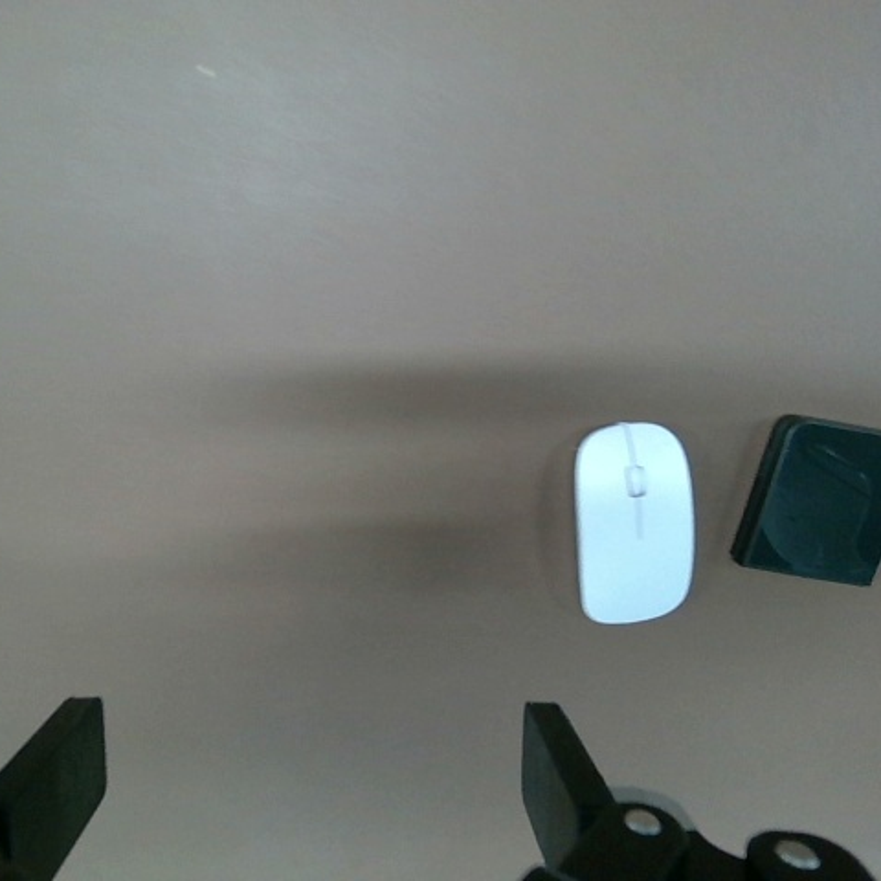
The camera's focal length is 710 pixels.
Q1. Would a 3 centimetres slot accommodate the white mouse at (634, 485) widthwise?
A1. no

